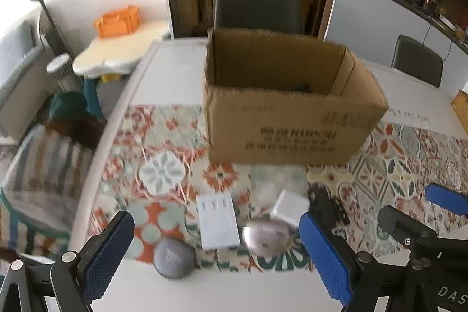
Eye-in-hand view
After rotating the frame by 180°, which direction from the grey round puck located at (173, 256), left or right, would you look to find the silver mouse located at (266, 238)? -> Left.
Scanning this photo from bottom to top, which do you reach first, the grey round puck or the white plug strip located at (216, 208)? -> The grey round puck.
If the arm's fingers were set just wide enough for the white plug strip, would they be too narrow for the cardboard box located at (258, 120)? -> Yes.
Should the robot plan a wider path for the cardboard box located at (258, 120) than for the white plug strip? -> Yes.
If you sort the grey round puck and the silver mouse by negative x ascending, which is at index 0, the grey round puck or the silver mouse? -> The silver mouse.
